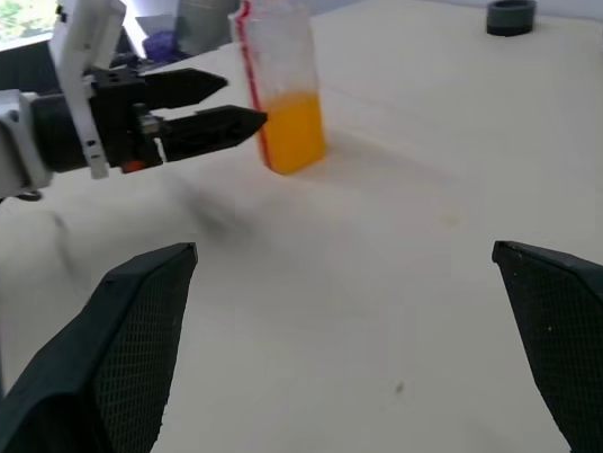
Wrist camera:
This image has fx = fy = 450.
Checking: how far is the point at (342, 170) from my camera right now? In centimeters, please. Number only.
38.2
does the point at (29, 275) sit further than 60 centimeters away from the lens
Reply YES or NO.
NO
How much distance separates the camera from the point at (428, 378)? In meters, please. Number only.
0.216
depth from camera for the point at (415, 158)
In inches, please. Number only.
14.8
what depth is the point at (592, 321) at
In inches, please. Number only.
2.8
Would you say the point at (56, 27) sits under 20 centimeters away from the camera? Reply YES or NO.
NO
